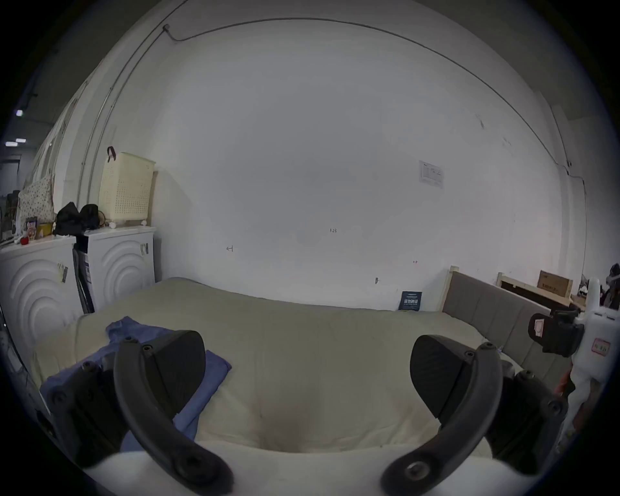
Input: What depth does the camera see the point at column 453, row 246 at in inches? Roughly is fine.
Output: 44
Input: How far away does the point at column 463, row 173 sit from the point where this was shot in inches? Roughly is fine.
Output: 41
Input: Let me know the depth of the point at column 417, row 249. In inches, please. Roughly is fine.
Output: 44
